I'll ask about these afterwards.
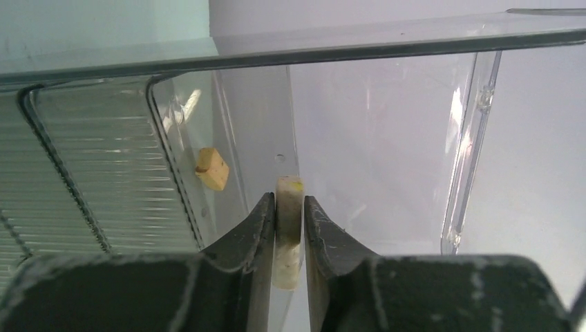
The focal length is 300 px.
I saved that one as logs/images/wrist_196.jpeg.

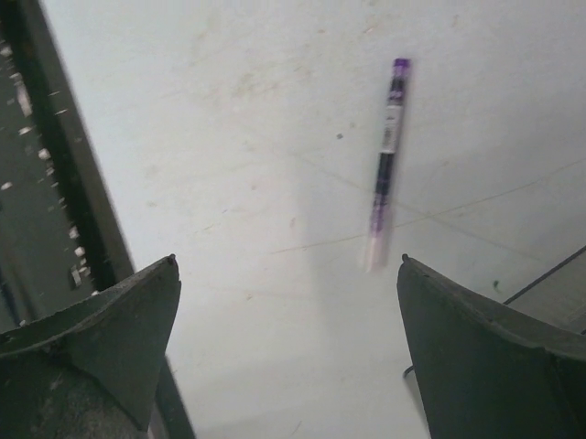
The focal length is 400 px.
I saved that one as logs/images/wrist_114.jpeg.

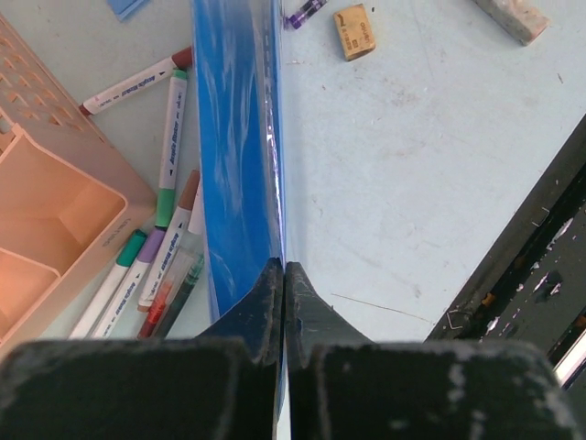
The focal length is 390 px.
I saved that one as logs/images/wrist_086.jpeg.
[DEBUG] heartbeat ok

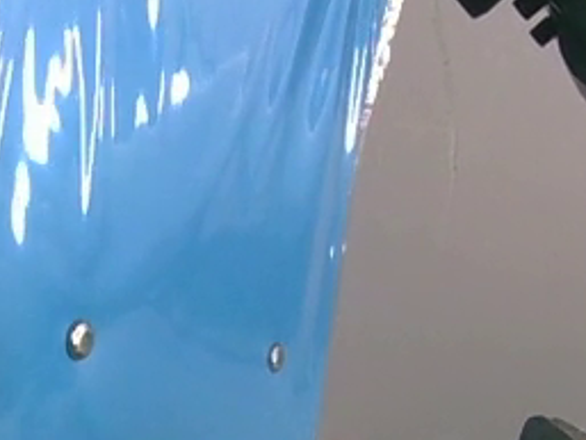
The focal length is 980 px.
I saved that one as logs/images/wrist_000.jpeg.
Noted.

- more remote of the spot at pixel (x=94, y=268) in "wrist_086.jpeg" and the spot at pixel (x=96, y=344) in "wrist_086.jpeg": the spot at pixel (x=94, y=268) in "wrist_086.jpeg"
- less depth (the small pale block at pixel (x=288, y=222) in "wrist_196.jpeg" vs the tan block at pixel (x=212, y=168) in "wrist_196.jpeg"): the small pale block
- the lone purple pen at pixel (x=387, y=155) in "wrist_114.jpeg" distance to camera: 257mm
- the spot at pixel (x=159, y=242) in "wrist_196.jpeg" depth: 131mm
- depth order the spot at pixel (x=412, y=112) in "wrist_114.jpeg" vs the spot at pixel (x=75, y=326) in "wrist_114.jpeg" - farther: the spot at pixel (x=412, y=112) in "wrist_114.jpeg"
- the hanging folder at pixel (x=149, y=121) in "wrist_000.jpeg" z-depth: 202mm
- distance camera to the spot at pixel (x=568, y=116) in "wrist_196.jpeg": 436mm
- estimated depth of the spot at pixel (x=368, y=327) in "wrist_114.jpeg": 295mm
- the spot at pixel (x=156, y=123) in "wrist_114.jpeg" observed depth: 252mm
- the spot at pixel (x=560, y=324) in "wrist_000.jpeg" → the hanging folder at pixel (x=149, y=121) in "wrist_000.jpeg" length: 588mm
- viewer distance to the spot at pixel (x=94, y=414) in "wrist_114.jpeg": 84mm
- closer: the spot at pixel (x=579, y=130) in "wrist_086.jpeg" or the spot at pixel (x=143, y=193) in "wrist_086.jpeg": the spot at pixel (x=579, y=130) in "wrist_086.jpeg"
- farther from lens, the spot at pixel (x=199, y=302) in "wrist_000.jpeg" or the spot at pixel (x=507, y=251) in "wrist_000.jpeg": the spot at pixel (x=507, y=251) in "wrist_000.jpeg"
